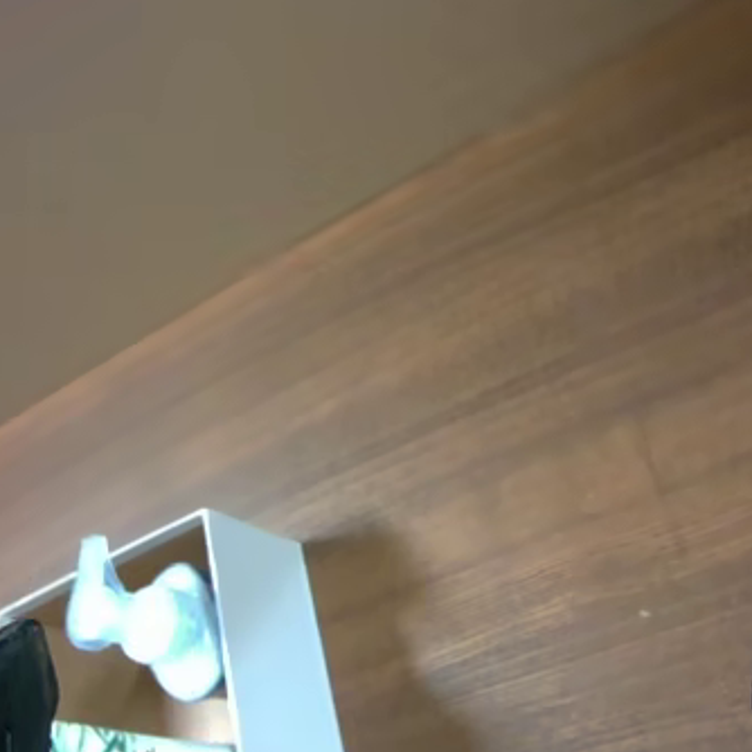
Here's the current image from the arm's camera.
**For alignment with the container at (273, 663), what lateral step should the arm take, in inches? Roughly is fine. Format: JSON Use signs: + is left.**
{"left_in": 4}

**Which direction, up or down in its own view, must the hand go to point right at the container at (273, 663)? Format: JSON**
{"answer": "down"}

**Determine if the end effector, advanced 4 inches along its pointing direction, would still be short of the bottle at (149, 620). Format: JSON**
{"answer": true}

